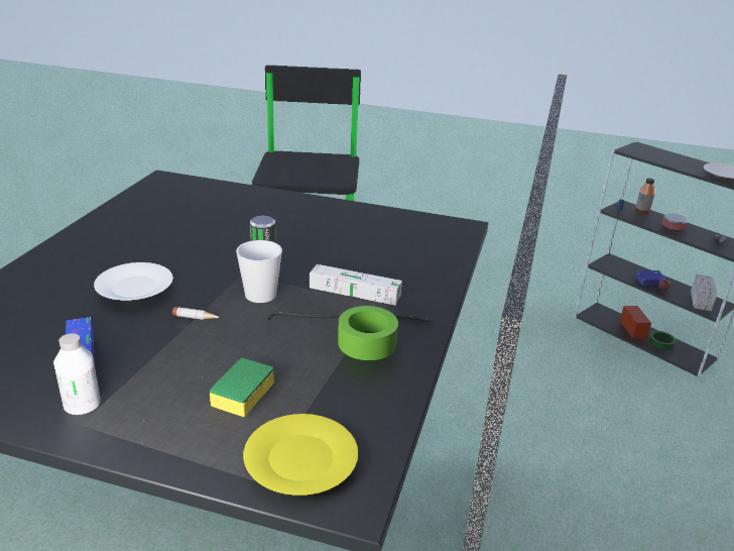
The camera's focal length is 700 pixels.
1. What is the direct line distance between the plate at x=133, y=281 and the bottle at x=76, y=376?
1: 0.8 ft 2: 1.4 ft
2
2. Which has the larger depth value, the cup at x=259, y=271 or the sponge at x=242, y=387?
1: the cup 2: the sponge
1
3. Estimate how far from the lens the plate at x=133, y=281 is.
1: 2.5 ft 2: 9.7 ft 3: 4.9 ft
3
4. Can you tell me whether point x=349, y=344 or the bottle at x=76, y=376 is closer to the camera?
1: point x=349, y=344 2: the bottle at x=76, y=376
2
